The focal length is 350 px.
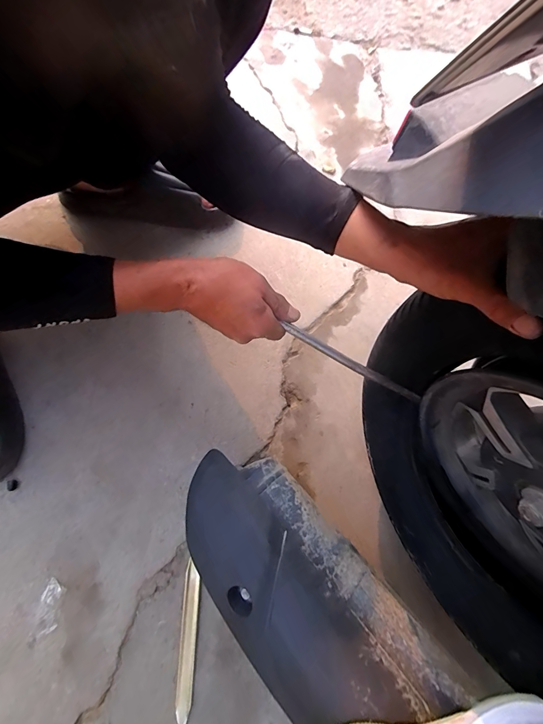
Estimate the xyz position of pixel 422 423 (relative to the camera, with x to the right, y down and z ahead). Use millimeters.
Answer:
(178, 72, 410)

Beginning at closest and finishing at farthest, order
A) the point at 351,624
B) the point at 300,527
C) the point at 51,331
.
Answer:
1. the point at 351,624
2. the point at 300,527
3. the point at 51,331

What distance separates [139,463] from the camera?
49.9 centimetres

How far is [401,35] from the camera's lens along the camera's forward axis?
77.5cm

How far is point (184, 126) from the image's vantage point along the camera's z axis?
12.05 inches

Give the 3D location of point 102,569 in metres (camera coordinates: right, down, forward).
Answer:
(-0.222, 0.273, 0.458)

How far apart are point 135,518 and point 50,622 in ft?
0.483

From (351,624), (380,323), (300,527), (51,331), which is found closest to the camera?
(351,624)

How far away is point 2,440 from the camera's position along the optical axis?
1.512 feet

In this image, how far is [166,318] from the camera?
0.545 m

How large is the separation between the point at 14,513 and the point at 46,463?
0.069 meters

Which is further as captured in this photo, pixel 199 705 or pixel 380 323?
pixel 380 323

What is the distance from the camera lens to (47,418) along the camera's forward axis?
0.505 metres

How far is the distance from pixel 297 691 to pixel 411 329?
0.382 meters

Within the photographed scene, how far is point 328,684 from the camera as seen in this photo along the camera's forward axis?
0.290m

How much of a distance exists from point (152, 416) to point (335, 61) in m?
0.807

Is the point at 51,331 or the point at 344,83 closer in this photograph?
the point at 51,331

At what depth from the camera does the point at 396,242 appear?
0.293 metres

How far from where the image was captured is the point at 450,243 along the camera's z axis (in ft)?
0.895

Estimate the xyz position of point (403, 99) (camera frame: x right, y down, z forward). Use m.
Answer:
(0.270, -0.538, 0.715)

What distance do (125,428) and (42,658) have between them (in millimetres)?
283

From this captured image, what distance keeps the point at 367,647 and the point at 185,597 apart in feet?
0.819
